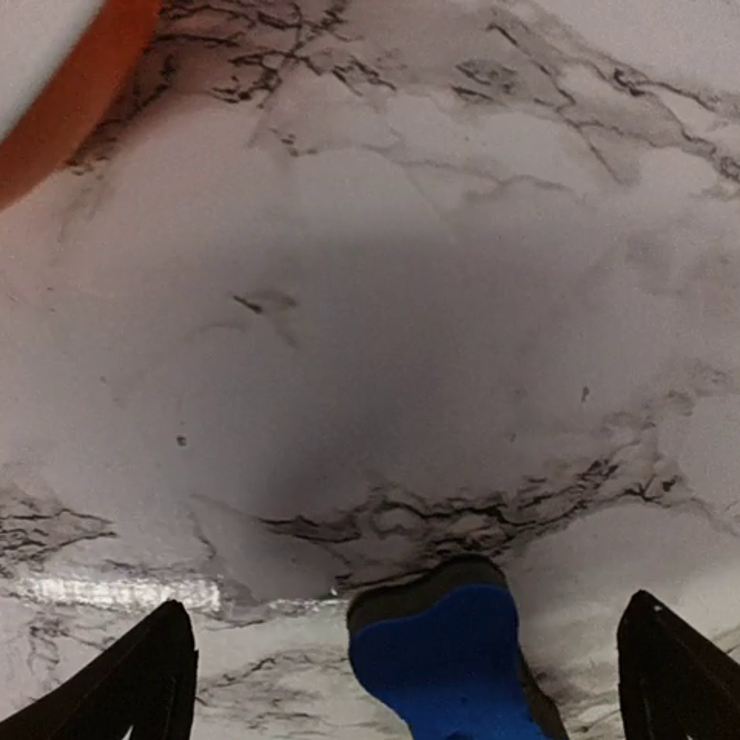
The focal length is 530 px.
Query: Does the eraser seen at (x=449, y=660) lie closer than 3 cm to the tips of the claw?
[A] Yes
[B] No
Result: A
